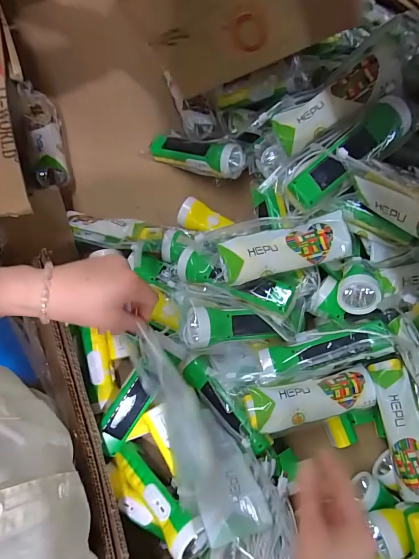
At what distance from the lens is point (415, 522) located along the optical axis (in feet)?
1.052

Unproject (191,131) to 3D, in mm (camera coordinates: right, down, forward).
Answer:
(-26, -258, 660)

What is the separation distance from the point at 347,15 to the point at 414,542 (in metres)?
0.595

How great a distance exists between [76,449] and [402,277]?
43.2cm

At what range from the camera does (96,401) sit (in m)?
0.457

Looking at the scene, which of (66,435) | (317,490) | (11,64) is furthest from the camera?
(11,64)

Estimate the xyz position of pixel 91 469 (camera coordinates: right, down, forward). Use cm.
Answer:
(-12.7, 21.0, 35.4)

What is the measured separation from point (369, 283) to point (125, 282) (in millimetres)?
286

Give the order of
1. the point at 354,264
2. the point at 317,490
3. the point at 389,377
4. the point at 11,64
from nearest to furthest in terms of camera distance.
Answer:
the point at 317,490 < the point at 389,377 < the point at 354,264 < the point at 11,64

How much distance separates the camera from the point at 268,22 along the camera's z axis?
43.4cm

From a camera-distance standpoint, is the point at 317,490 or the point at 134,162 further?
the point at 134,162

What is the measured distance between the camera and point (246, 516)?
0.320 meters

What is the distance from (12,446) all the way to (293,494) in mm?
329

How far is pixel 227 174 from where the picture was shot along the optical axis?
60.3 centimetres

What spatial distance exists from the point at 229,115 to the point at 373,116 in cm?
29.8

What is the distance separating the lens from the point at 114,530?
33.5 cm

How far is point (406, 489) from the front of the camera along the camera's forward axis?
1.143 feet

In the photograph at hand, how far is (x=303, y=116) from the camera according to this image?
485 millimetres

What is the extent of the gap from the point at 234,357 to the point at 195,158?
0.348 meters

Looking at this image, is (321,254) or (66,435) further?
(321,254)

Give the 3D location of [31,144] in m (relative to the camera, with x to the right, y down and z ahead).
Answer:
(-0.293, -0.218, 0.632)

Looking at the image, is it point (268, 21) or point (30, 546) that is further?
point (268, 21)

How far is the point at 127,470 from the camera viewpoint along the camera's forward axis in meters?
0.417
